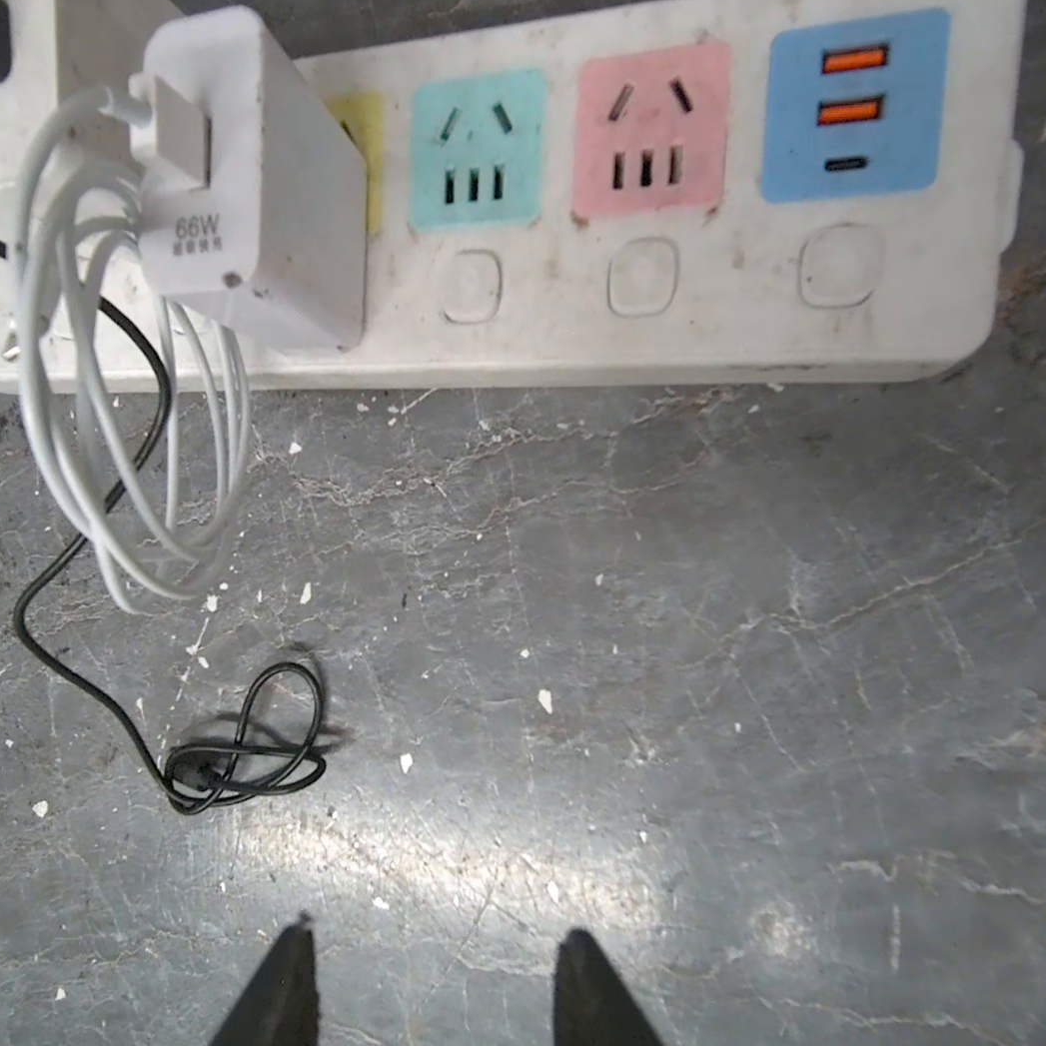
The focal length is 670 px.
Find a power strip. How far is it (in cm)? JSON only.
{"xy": [694, 189], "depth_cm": 15.6}
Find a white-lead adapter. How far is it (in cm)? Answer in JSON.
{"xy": [249, 218], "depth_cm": 13.0}
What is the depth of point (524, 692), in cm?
20.6
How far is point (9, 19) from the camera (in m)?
0.136
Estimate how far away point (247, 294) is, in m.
0.137
